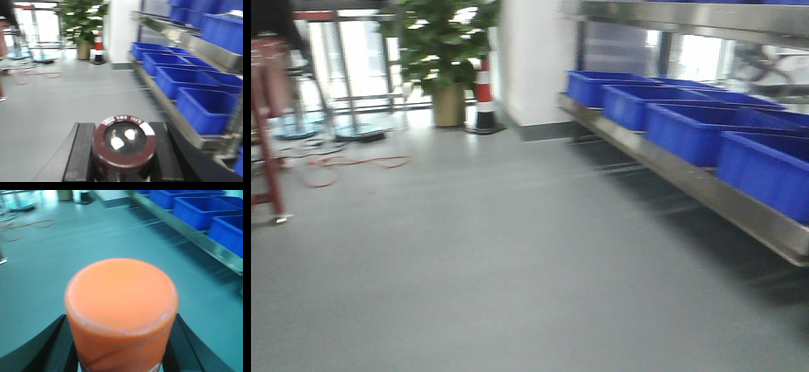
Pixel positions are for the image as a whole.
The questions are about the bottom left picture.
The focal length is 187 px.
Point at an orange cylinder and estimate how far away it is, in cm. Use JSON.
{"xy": [120, 303], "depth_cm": 7.6}
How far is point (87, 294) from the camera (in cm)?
8.0
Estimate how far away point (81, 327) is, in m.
0.07
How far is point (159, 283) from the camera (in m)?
0.09
